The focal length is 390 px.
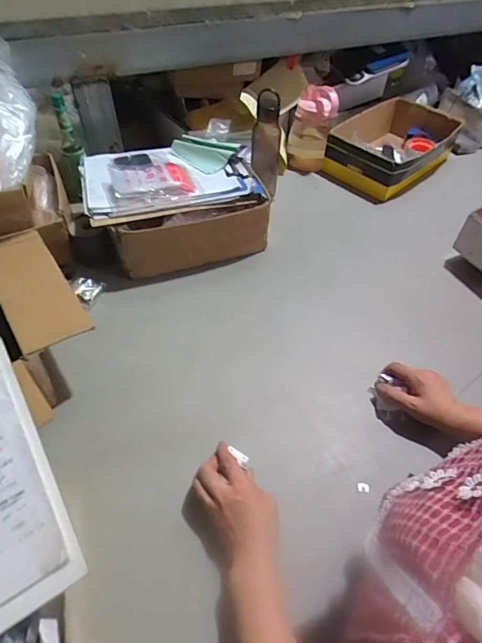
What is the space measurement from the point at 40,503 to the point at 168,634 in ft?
0.750

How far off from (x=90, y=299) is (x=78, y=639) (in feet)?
1.733

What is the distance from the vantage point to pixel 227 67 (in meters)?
1.023

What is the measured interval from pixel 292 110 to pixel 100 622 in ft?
3.947

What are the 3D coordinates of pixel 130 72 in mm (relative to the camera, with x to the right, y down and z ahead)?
(-238, -538, 847)

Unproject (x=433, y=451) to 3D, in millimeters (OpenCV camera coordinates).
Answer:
(291, 197, 593)

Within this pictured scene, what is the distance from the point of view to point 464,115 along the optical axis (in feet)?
3.824

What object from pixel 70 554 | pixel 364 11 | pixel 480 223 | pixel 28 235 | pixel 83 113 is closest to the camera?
pixel 70 554

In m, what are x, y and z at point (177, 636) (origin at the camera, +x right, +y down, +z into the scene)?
(-0.076, 0.377, 0.469)

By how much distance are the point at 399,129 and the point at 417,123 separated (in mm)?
56

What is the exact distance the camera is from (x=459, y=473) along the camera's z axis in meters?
0.301

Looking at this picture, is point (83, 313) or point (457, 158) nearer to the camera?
point (83, 313)

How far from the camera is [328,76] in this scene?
119.2cm

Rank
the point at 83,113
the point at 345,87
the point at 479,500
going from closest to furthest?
the point at 479,500 < the point at 83,113 < the point at 345,87

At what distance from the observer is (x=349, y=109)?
3.998ft

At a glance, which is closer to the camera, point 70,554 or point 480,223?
point 70,554

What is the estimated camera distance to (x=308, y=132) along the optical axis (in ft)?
3.533

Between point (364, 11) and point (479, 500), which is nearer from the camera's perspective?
point (479, 500)

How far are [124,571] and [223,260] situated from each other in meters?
0.580

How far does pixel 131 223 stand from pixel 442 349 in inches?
24.86

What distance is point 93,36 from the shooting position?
785 mm

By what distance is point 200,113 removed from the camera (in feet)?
3.786

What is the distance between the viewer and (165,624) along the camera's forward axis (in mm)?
480
